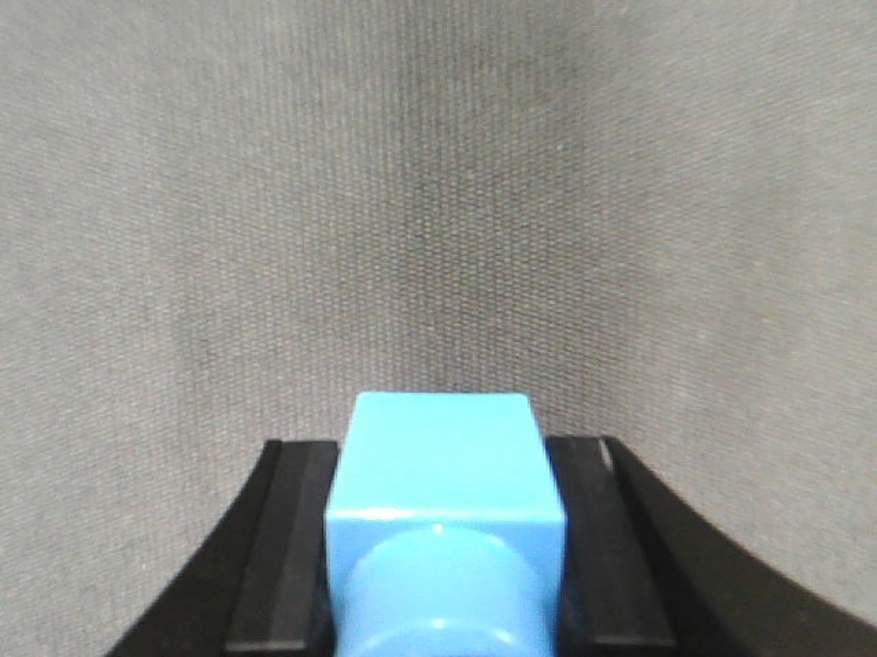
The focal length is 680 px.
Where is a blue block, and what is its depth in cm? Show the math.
Position in the image: (446, 519)
Edge pixels: (326, 524), (565, 524)
Span in pixels = 565 - 326 = 239 px
True span ~ 2.9 cm
Depth = focal length * true span / span in pixels = 680 * 2.9 / 239 = 8.3 cm
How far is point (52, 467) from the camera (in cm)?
20.9
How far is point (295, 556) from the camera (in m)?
0.085
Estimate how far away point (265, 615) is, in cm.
7.5
